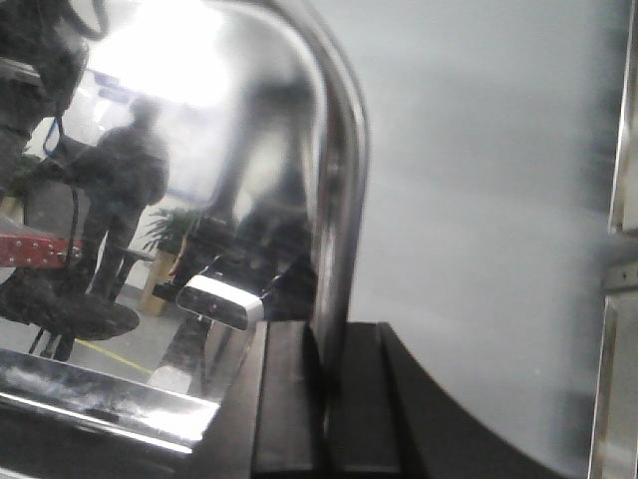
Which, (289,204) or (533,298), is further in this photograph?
(533,298)

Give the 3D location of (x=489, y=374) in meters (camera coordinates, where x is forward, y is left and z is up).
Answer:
(1.090, -0.376, -0.332)

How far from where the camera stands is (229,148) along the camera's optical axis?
0.646ft

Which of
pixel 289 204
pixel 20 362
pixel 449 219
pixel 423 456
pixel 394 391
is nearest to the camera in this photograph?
pixel 423 456

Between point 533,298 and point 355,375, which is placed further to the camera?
point 533,298

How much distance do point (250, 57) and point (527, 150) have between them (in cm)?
106.6

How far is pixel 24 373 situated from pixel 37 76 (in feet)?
0.542

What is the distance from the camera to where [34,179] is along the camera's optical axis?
0.686ft

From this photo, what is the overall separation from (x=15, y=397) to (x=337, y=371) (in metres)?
0.264

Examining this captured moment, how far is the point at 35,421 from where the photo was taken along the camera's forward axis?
0.292 meters

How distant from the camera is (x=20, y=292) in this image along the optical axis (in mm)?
237

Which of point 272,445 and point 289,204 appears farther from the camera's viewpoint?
point 289,204

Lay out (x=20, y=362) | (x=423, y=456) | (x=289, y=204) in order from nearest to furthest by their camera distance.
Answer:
(x=423, y=456)
(x=289, y=204)
(x=20, y=362)

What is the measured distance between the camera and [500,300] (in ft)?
3.691

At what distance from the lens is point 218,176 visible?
19.5 cm

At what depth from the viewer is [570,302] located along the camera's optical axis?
1.150 metres

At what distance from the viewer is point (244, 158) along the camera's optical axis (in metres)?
0.193

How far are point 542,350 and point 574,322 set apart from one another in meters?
0.103

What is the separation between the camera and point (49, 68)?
0.208 meters

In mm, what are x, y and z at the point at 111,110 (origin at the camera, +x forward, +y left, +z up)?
(202, 84, 46)

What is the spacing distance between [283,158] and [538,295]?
111.2cm

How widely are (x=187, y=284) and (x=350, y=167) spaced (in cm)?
9.2

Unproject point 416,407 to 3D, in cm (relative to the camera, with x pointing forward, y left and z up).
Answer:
(8.1, -1.6, -3.0)
